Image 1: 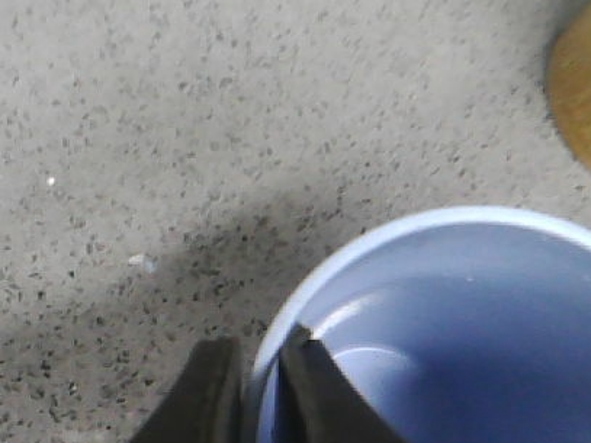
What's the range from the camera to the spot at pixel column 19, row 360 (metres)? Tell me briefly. About 0.202 meters from the camera.
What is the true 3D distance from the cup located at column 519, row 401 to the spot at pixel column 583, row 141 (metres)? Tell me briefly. Roughly 0.115 meters in a straight line.
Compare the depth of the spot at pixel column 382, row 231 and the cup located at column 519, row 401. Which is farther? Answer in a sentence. The cup located at column 519, row 401 is further away.
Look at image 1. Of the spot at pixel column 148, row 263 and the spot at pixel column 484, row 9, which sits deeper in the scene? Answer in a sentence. That would be the spot at pixel column 484, row 9.
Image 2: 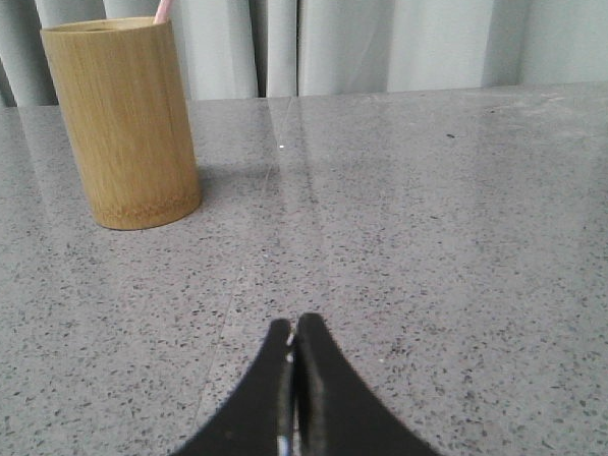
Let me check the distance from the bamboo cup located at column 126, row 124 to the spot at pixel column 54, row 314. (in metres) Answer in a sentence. I'd say 0.119 meters.
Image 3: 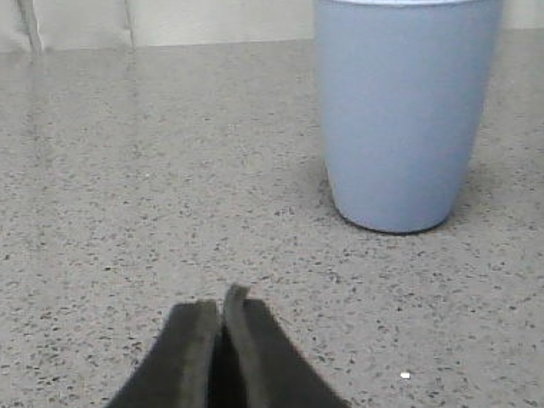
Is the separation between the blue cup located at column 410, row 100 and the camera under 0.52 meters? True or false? true
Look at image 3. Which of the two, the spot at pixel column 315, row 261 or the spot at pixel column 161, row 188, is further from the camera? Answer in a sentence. The spot at pixel column 161, row 188 is further away.
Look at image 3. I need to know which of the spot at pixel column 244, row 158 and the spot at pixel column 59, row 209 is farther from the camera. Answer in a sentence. I'd go with the spot at pixel column 244, row 158.
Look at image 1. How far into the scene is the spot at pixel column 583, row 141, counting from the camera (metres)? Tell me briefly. 0.248 meters or so.
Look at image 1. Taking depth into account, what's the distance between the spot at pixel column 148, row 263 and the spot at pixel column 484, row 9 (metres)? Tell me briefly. Best guess: 0.154 meters.
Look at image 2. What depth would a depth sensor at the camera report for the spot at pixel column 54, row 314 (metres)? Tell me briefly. About 0.261 meters.
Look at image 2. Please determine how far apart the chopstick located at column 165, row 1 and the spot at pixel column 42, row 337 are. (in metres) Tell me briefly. Straight line: 0.208 meters.
